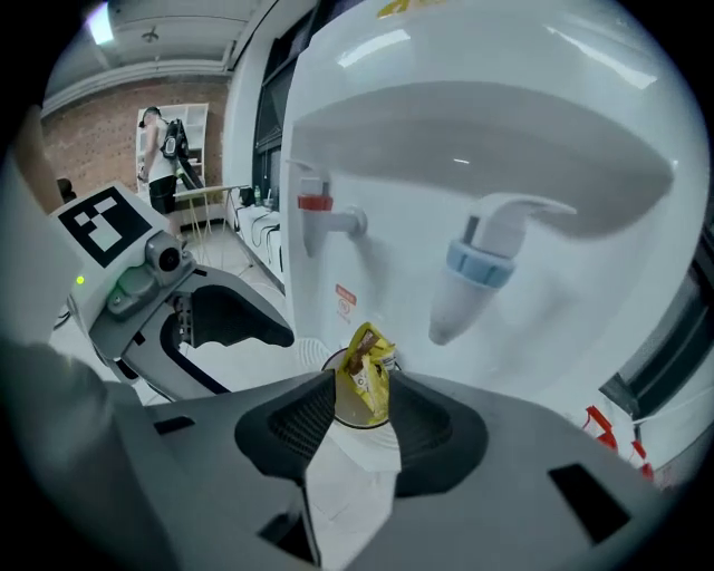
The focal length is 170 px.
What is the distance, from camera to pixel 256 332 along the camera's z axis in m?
0.149

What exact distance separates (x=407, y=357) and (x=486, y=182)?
0.154 meters

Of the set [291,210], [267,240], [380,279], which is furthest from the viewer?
[267,240]

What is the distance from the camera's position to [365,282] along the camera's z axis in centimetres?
16.9

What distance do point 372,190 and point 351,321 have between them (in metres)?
0.145

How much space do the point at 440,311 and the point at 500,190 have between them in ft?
0.255

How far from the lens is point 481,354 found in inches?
4.01

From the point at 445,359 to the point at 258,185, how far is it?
2305 mm

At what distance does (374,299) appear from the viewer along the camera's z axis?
6.56 inches

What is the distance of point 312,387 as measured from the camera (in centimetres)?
7.6

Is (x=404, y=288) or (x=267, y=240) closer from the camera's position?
(x=404, y=288)

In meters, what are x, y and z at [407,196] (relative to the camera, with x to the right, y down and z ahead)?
(0.035, -0.065, 0.111)

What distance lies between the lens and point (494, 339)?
0.307 feet

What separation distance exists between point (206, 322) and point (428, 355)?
0.219m

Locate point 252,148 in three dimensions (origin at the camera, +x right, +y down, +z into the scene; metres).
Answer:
(-1.281, -1.654, 1.484)

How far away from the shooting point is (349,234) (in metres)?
0.164

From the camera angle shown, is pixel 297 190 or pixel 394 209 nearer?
pixel 394 209

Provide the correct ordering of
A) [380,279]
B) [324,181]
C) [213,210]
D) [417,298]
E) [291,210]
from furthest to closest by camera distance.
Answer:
[213,210] > [291,210] > [380,279] > [417,298] > [324,181]

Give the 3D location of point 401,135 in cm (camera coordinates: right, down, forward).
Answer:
(2.9, -10.7, 9.4)

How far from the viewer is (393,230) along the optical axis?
129 millimetres

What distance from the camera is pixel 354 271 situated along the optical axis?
6.91 inches

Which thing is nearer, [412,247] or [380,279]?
[412,247]

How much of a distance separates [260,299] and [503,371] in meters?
0.218
